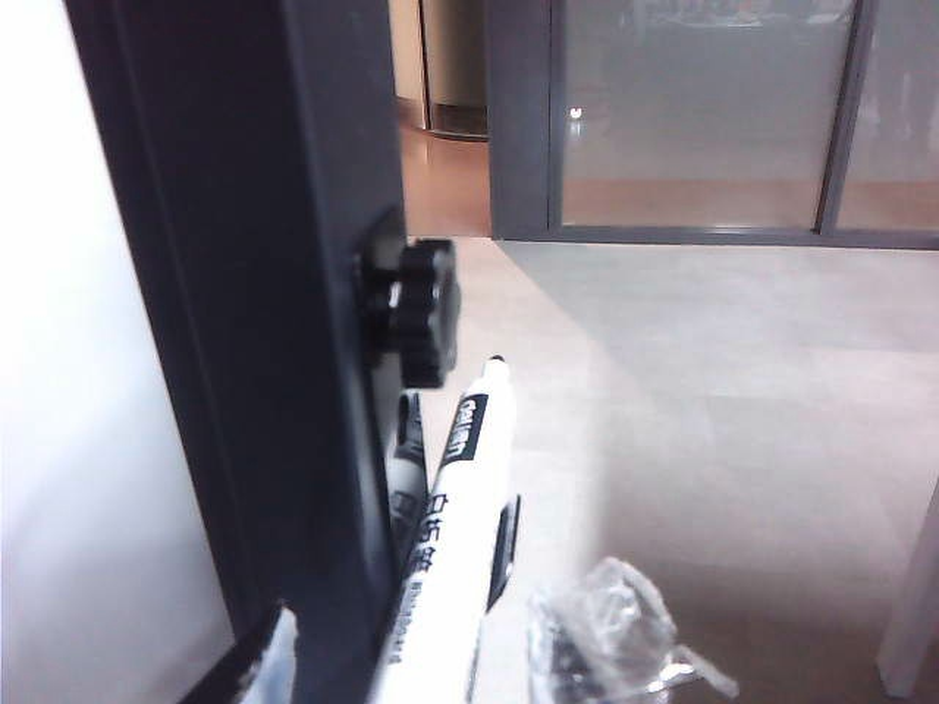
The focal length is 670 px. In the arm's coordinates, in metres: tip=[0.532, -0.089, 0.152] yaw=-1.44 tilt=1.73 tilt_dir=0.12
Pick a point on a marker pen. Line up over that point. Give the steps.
Marker pen: pixel (429, 653)
Spot straight below the gripper: (419, 655)
Offset right in the image ~ 0.001 m
Offset up in the image ~ 0.001 m
Image right, in the arm's axes = (cos(yaw), sin(yaw)) = (cos(-1.44), sin(-1.44)) = (0.130, -0.991)
Image up, in the arm's axes = (-sin(yaw), cos(yaw)) = (0.991, 0.130)
Move = offset right * image right + offset up * image up = 0.001 * (0.130, -0.991) + 0.001 * (0.991, 0.130) = (0.001, -0.001) m
Goal = tip + move = (0.532, -0.089) + (0.001, -0.001) = (0.533, -0.090) m
Length of the move = sqrt(0.001**2 + (-0.001)**2) = 0.001 m
Already lined up (within 0.02 m)? 0.001 < 0.02, so yes
